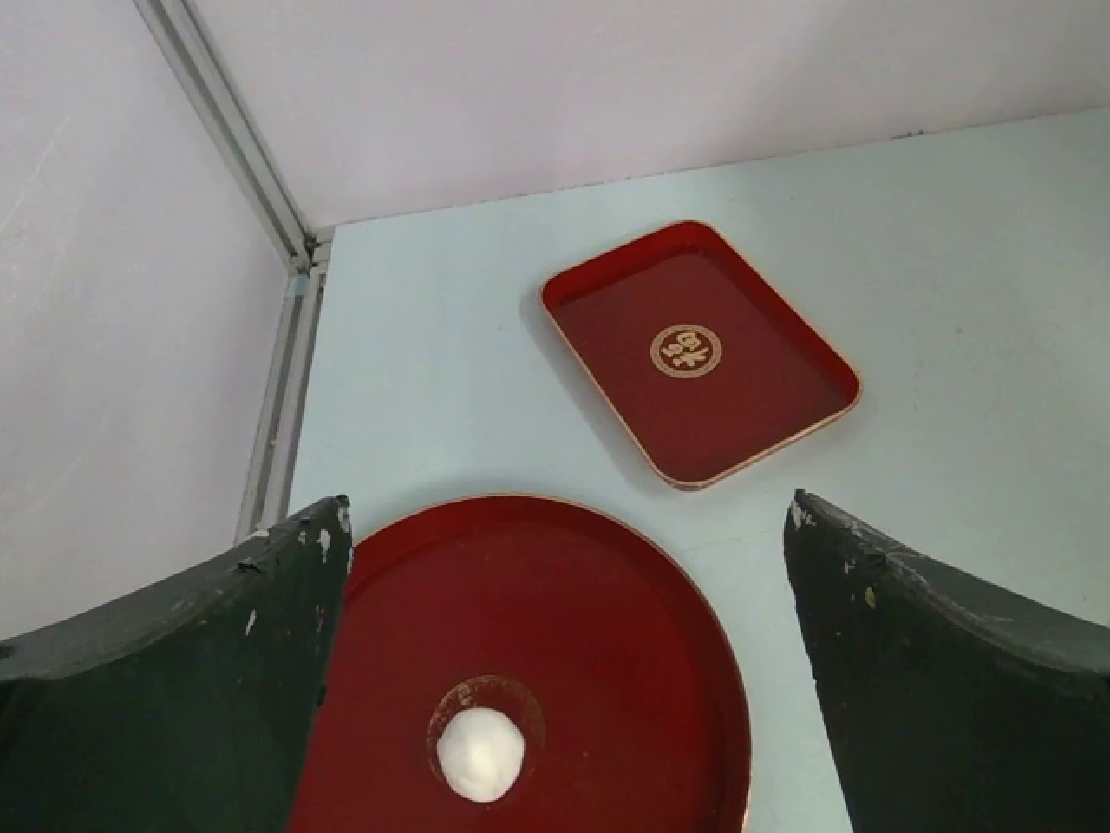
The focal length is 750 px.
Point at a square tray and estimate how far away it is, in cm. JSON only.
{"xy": [722, 380], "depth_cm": 57.0}
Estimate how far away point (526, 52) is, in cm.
63.8
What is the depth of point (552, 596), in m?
0.483
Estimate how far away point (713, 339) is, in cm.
59.6
